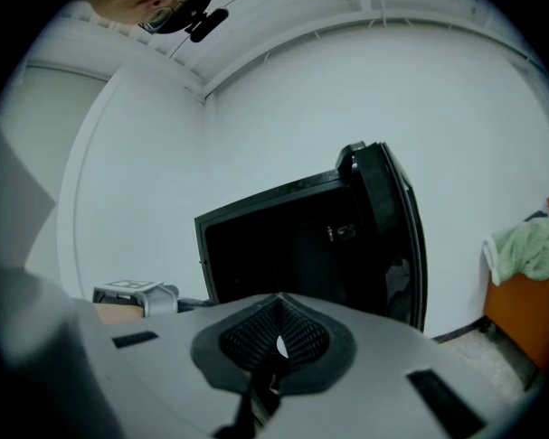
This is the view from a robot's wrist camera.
Q: Could you check which is nearer to the camera, the fridge at (x=296, y=255) or the surface at (x=369, y=161)? Reply in plain English.
A: The surface at (x=369, y=161) is nearer the lens.
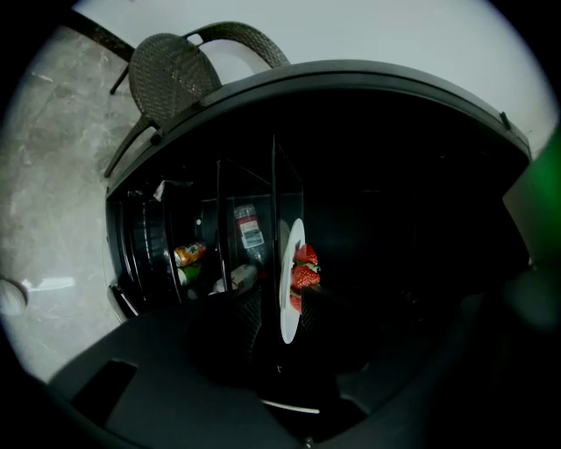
Q: Could you check which is nearer to the camera, the bottle at (x=250, y=229) or the surface at (x=212, y=230)? Reply in plain English.
A: The bottle at (x=250, y=229) is nearer the lens.
